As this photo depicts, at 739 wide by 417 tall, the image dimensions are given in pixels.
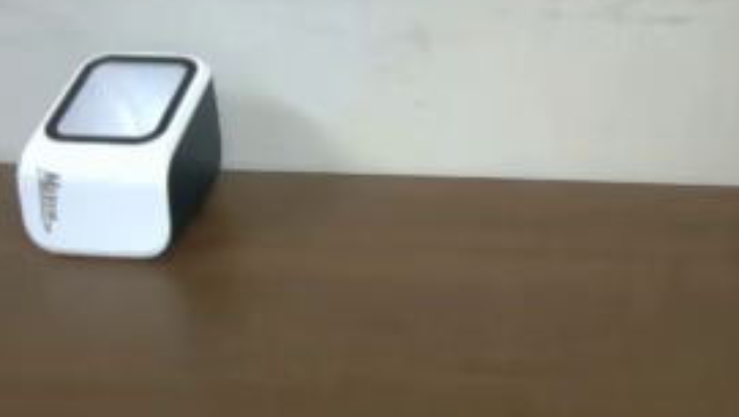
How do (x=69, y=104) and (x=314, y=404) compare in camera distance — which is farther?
(x=69, y=104)

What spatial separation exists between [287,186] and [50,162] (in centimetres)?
15.9

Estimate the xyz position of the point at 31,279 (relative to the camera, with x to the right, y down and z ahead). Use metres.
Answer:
(-0.189, 0.042, 0.531)

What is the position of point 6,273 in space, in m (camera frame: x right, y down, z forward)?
(-0.205, 0.039, 0.540)

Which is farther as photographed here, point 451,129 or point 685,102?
point 451,129

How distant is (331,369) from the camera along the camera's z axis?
0.430 m

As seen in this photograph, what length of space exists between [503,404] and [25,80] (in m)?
0.444

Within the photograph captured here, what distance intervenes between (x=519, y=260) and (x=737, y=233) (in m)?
0.145

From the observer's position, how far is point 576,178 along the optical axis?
619mm

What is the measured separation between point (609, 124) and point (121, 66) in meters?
0.321

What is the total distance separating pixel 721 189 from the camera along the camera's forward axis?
59.3cm

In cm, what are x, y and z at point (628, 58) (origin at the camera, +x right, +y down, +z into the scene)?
(17.3, -9.9, 57.8)

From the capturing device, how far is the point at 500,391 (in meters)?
0.404

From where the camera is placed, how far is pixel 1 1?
25.53 inches

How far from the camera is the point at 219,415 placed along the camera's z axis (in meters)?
0.403

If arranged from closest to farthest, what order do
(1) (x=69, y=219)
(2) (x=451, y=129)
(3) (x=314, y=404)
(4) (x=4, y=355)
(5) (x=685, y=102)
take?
(3) (x=314, y=404), (4) (x=4, y=355), (1) (x=69, y=219), (5) (x=685, y=102), (2) (x=451, y=129)

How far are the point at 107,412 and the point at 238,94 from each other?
11.35 inches

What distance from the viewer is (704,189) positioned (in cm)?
59.4

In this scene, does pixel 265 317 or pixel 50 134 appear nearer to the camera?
pixel 265 317

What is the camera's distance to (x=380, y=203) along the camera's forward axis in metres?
0.602

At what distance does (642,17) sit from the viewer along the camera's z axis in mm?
565

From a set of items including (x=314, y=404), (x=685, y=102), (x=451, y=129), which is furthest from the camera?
(x=451, y=129)

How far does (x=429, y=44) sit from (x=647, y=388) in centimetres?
29.4
